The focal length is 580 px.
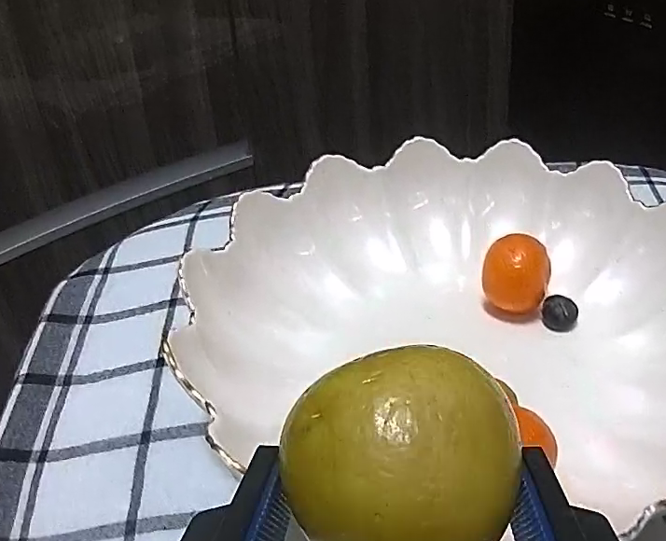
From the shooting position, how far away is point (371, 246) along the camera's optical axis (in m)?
0.358

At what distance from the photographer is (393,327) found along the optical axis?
1.061 ft

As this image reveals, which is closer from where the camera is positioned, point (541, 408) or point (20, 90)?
point (541, 408)

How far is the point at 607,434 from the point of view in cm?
24.2

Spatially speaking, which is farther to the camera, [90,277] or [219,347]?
[90,277]

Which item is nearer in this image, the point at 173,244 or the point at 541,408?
the point at 541,408

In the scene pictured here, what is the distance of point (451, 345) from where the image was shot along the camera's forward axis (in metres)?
0.306

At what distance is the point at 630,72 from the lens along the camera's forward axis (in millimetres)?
615

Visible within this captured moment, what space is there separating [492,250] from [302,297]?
11.1 cm

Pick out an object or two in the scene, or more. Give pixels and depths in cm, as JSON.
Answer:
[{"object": "checked cloth", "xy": [105, 428], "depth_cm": 28.3}, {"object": "large yellow-green fruit", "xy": [400, 462], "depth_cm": 8.9}, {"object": "white scalloped bowl", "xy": [312, 257], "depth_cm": 34.3}]

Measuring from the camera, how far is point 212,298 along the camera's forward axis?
0.284 m

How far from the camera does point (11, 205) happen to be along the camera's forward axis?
594 mm

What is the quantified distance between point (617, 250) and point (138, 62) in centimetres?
53.1

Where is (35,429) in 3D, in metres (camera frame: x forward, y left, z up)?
(0.282, 0.169, -0.084)

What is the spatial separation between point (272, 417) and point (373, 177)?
176 mm

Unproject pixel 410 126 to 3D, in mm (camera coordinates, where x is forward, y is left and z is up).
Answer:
(828, -112, 215)

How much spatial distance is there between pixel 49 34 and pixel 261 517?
0.605m

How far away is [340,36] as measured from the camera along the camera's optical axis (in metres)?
0.700
